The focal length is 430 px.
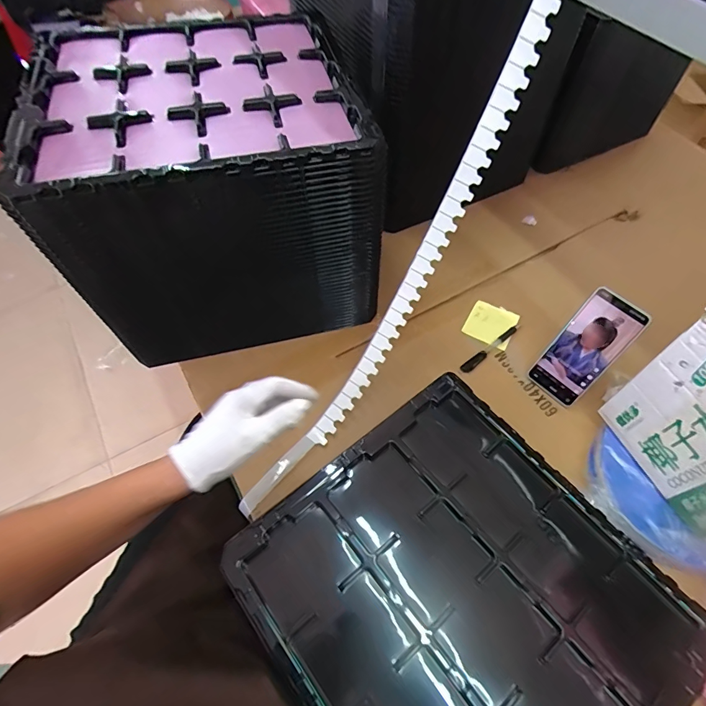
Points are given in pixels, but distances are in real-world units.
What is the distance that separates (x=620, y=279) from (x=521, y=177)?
29.2cm

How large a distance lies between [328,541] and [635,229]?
78.5 cm

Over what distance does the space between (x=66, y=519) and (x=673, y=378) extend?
23.49 inches

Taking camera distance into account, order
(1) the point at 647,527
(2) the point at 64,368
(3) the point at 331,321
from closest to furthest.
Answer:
(1) the point at 647,527, (3) the point at 331,321, (2) the point at 64,368

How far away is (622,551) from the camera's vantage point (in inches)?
16.67

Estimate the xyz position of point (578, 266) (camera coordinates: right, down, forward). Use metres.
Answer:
(0.399, -0.153, 0.739)

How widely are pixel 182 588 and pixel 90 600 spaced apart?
0.120 metres

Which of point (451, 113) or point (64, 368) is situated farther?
point (64, 368)

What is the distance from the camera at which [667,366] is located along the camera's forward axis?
1.469ft

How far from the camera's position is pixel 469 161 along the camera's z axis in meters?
0.468

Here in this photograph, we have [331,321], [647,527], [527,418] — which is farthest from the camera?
[331,321]

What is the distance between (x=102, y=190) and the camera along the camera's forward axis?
0.400 metres

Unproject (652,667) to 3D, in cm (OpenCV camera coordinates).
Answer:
(27.3, 28.6, 37.9)

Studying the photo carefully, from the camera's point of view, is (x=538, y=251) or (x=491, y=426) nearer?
(x=491, y=426)

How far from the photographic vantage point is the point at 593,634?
39.8 centimetres

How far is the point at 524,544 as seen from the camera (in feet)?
1.438

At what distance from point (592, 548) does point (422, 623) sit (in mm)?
190

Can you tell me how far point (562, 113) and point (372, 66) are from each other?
1.437 feet

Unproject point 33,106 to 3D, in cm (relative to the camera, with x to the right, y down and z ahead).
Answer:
(-31.5, -24.3, 43.3)

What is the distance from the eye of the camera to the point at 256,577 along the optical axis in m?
0.425

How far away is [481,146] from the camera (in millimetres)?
453

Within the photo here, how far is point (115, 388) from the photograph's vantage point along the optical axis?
144.2cm

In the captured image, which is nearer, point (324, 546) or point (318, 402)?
point (324, 546)
